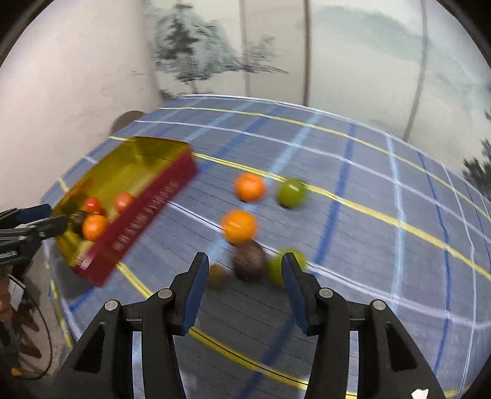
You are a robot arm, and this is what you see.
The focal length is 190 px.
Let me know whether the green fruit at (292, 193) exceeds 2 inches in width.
no
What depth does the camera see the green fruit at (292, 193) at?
about 8.3 inches
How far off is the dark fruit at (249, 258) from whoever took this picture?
about 6.3 inches
